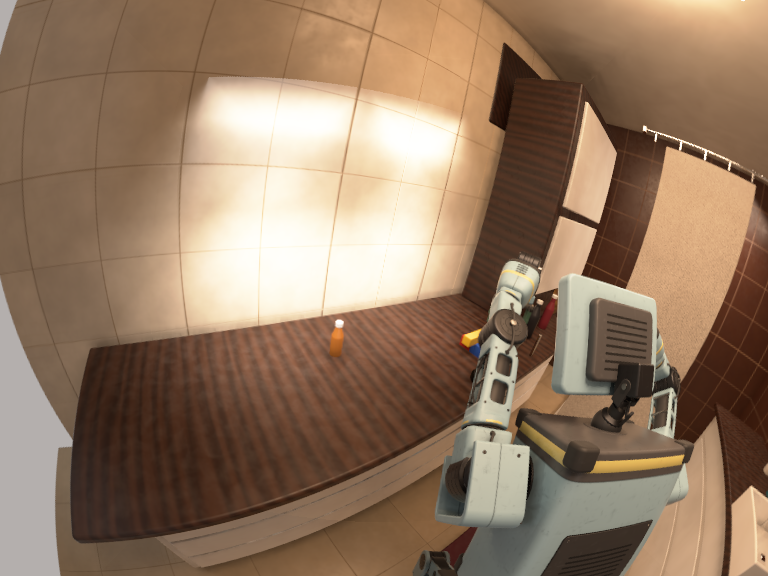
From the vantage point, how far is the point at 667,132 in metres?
1.459

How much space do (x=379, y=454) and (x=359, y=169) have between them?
1009mm

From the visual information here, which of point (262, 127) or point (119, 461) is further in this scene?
point (262, 127)

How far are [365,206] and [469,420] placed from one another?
961 millimetres

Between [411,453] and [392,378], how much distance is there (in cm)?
41.9

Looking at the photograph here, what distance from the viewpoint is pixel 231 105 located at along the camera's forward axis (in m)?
0.736

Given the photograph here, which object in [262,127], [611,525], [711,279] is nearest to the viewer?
[611,525]

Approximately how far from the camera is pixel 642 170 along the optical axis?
188.5cm

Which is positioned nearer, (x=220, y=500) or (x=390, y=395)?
(x=220, y=500)

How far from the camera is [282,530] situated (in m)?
0.851

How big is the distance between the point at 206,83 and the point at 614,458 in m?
1.305

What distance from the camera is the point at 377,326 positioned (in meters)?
1.305

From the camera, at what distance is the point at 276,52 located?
0.722 metres

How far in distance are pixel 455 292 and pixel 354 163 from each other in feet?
3.691

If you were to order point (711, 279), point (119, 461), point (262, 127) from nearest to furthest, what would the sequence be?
point (119, 461) < point (262, 127) < point (711, 279)

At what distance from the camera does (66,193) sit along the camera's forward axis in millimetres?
503

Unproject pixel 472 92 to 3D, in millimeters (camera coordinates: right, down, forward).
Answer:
(456, -1007, 1260)

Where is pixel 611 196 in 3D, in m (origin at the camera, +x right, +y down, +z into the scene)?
(2.197, -0.884, 2.198)

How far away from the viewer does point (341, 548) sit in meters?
1.029

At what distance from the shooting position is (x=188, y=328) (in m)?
0.966

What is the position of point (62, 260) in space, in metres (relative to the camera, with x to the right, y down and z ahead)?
(-1.051, -0.090, 0.561)

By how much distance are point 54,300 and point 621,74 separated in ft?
10.060
